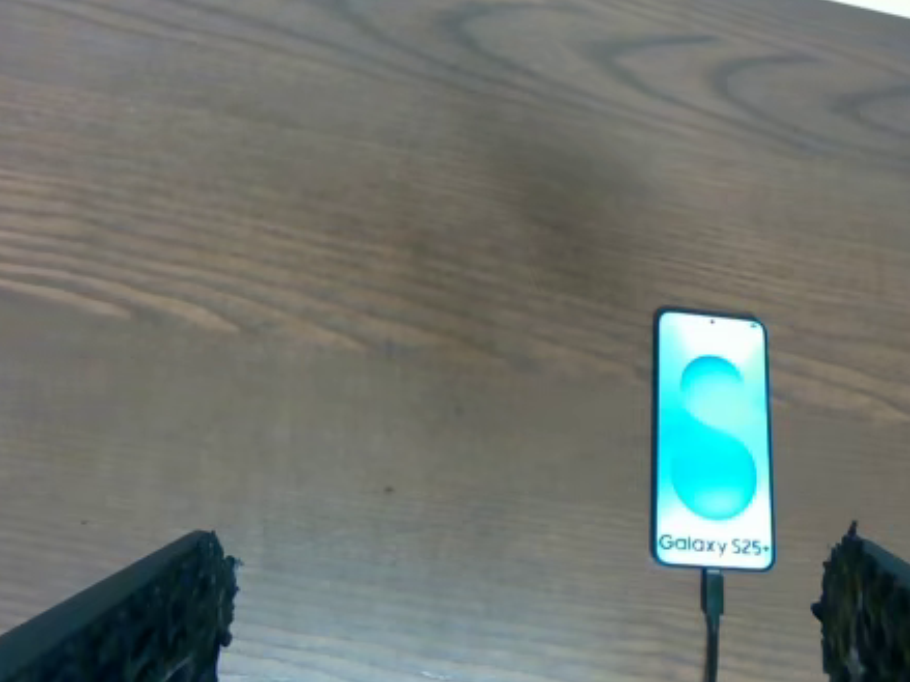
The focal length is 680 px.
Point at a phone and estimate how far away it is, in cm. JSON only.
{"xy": [716, 531], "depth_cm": 39.9}
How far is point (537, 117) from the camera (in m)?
0.470
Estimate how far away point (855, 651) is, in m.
0.087
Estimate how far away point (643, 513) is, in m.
0.400
